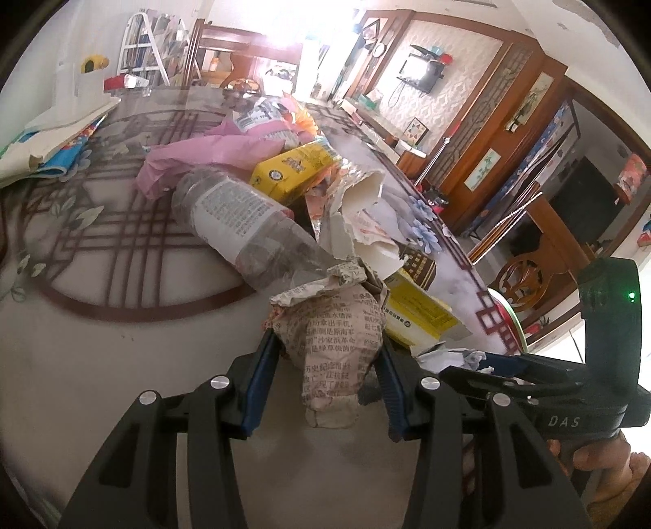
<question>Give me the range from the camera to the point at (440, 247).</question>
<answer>353 mm.</answer>
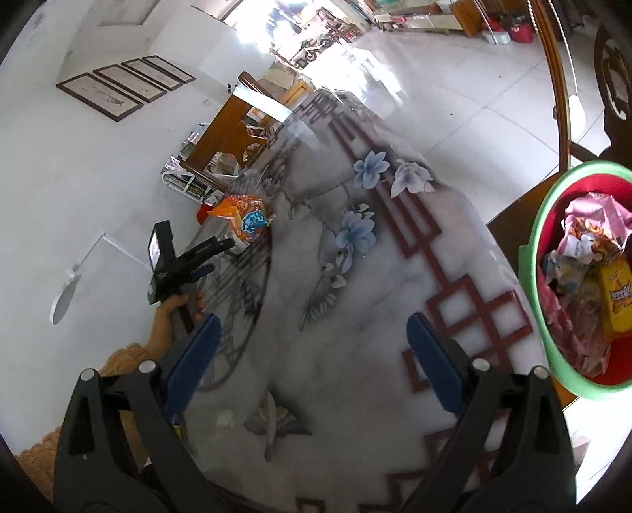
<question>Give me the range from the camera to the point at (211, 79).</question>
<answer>2664 mm.</answer>
